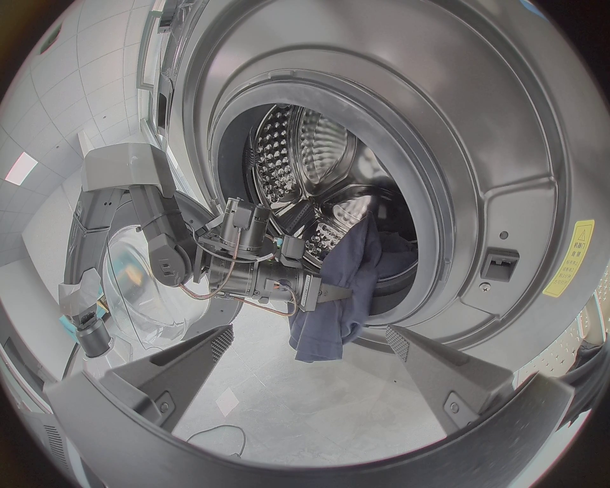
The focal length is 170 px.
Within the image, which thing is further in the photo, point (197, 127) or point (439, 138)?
point (197, 127)

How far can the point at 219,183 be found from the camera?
223 mm

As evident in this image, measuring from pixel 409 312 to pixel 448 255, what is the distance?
7.8 centimetres

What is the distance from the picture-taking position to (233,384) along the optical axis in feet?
1.542

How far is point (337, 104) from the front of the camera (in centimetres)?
7.1

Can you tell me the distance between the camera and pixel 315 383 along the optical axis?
0.408m

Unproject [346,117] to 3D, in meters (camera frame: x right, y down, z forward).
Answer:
(0.023, -0.068, 0.074)

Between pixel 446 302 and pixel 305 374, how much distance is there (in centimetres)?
51.8

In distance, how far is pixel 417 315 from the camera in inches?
5.19

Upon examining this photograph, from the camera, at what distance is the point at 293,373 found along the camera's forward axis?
0.456 metres

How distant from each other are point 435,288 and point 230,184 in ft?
0.961

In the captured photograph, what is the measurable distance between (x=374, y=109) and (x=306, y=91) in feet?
0.137

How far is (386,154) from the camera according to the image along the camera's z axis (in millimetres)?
75

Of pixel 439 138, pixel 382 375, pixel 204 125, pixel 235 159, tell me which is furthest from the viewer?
pixel 382 375

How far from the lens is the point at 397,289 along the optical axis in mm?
197

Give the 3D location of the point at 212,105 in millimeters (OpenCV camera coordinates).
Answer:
(-102, -153, 133)

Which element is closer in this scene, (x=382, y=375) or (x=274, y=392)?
(x=382, y=375)

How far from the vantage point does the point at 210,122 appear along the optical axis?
15.5 centimetres

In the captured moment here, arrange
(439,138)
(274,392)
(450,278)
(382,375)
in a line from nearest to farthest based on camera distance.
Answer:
(439,138), (450,278), (382,375), (274,392)

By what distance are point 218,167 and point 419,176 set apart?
22.9cm

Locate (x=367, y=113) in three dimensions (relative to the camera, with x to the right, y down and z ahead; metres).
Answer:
(0.032, -0.066, 0.067)

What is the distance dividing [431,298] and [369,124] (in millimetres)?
134

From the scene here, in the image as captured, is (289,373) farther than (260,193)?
Yes
